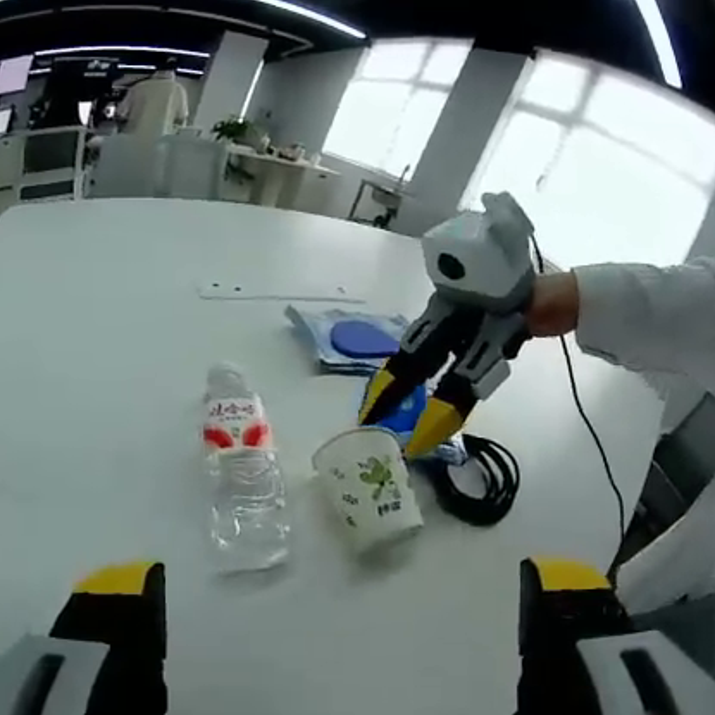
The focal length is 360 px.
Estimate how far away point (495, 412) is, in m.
0.501
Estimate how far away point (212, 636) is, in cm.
17.9
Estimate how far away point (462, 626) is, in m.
0.237
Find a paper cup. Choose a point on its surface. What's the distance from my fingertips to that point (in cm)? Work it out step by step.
Where the fingertips would meet: pixel (336, 547), depth ~ 12.4 cm
Paper cup: pixel (359, 466), depth ~ 25.5 cm
Ahead = object depth - fingertip depth = 25.5 - 12.4 = 13.1 cm
Right of the fingertips ~ 1.3 cm
Down from the fingertips ~ -0.9 cm
Straight-line distance = sqrt(ahead**2 + right**2 + down**2) = sqrt(13.1**2 + 1.3**2 + (-0.9)**2) = 13.2 cm
